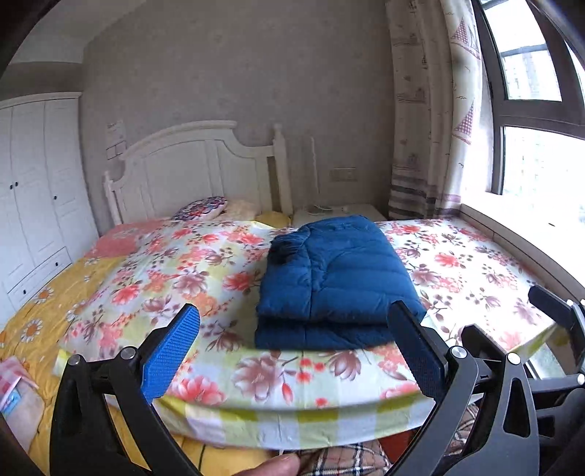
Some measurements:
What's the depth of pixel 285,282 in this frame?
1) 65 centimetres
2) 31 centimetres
2

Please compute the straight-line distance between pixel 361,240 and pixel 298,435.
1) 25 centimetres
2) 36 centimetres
2

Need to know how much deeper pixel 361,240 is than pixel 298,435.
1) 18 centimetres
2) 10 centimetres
1

